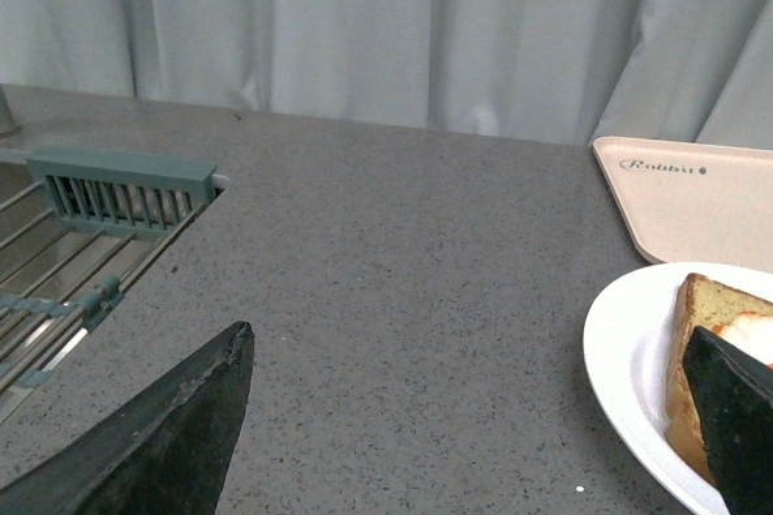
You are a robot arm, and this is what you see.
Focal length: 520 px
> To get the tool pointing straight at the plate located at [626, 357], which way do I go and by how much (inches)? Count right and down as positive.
(4.8, 6.0)
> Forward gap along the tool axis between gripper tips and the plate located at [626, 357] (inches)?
6.6
